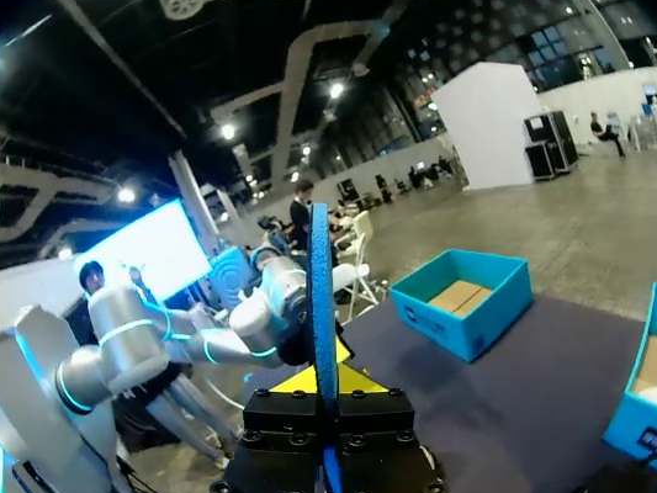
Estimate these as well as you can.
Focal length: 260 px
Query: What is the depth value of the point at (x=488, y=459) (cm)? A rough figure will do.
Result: 27 cm
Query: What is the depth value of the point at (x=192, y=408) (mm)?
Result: 1282 mm
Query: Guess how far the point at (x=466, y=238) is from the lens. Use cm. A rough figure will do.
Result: 329 cm
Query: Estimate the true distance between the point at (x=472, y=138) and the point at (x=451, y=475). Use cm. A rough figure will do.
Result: 645 cm
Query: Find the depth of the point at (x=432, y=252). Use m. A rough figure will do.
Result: 3.42 m
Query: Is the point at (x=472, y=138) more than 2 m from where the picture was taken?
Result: Yep
